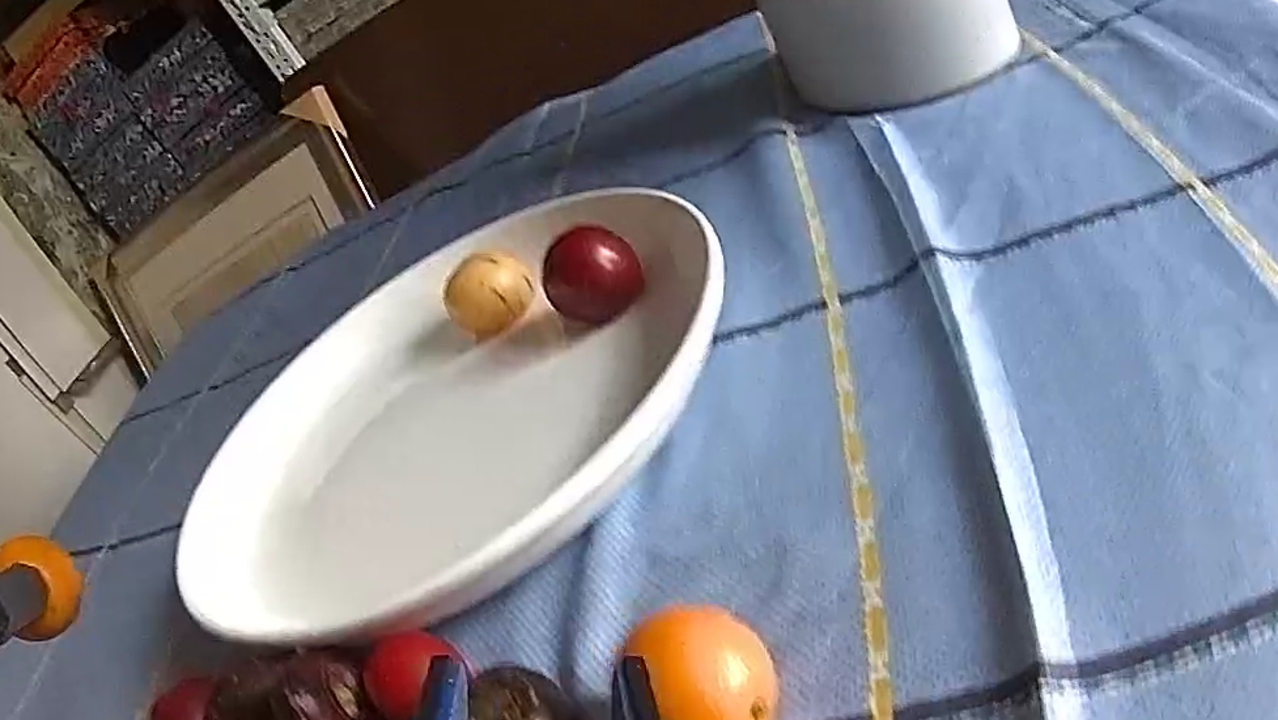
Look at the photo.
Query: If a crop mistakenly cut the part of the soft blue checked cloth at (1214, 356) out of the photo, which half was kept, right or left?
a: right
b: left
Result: b
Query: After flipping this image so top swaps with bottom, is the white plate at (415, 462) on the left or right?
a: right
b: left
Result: b
